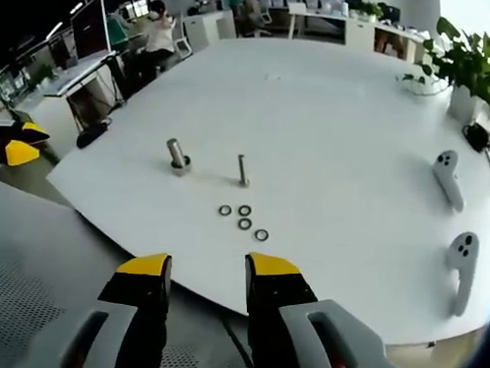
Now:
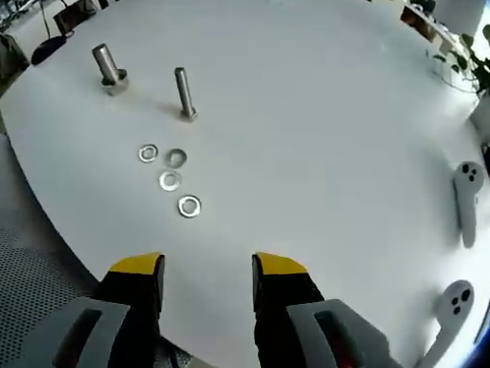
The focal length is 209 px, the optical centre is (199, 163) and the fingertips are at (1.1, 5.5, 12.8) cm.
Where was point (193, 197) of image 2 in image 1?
[262, 231]
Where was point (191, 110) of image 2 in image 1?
[246, 180]
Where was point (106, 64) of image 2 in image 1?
[177, 154]
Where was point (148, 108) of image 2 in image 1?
[214, 182]
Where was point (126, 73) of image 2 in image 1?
[189, 159]
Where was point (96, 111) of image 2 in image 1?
[170, 188]
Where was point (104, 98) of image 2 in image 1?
[174, 178]
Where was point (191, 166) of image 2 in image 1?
[256, 214]
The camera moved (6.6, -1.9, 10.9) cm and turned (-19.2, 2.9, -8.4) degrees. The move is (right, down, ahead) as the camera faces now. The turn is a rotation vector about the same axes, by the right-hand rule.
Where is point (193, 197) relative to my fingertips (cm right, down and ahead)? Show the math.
Same point in image 1: (262, 231)
Lens distortion: too large to triangulate
Depth by eye ≈ 16.9 cm
Right of the camera = (x - centre x) · depth / focal length = (193 - 199) · 16.9 / 209 = -0.5 cm
Down from the camera = (y - centre y) · depth / focal length = (197 - 163) · 16.9 / 209 = 2.7 cm
From the fingertips = (right, down, depth) - fingertips = (-0.5, 2.7, 16.9) - (1.1, 5.5, 12.8) = (-1.6, -2.8, 4.1) cm
Is that point where the fingertips would close? no
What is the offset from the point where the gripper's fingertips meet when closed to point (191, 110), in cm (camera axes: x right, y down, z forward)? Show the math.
Same point in image 1: (246, 180)
Lens distortion: small
With the camera's turn undone = (246, 180) rotated by (19.2, -2.9, 8.4) degrees = (238, 115)
Parallax in x = 238 - 191 = 47 px
Pixels from centre = 238 - 199 = 39 px
Depth = (focal length · move right - pixels from centre · move ahead) / parallax = (209 · 6.6 - 39 · 10.9) / 47 = (1379.4 - 425.1) / 47 = 954.3 / 47 = 20.3 cm
Right of the camera ≈ -0.8 cm
Down from the camera ≈ -5.3 cm
From the fingertips = (right, down, depth) - fingertips = (-0.8, -5.3, 20.3) - (1.1, 5.5, 12.8) = (-1.9, -10.8, 7.5) cm
Is that point where the fingertips would close? no
